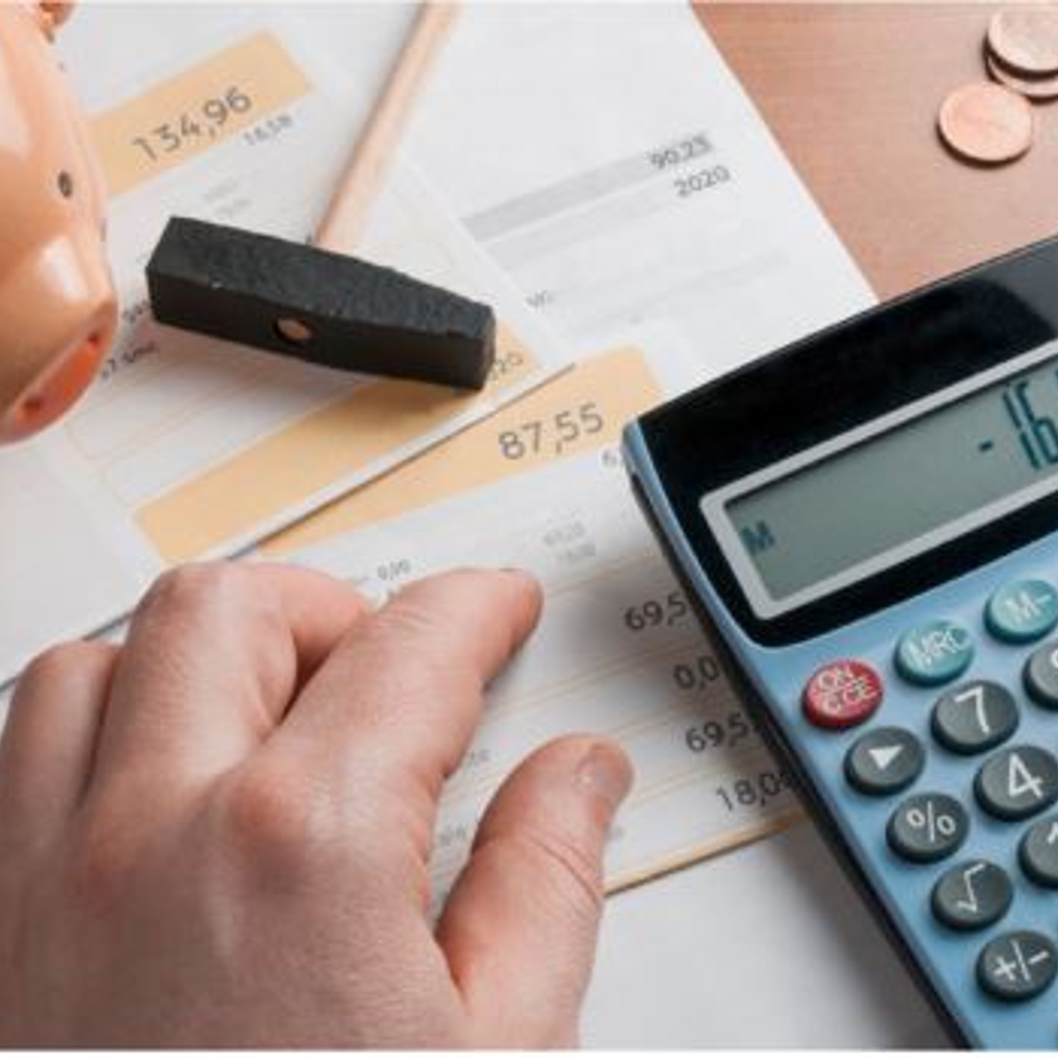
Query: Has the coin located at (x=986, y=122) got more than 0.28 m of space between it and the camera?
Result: yes
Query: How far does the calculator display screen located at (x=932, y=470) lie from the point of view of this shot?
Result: 0.540 m
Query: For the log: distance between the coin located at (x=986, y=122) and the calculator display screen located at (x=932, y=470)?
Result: 0.107 m
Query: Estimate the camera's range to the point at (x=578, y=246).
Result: 0.598 m
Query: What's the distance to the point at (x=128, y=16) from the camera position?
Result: 0.630 m
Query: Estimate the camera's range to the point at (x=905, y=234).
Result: 0.598 m
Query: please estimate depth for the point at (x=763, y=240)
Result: 0.596 m
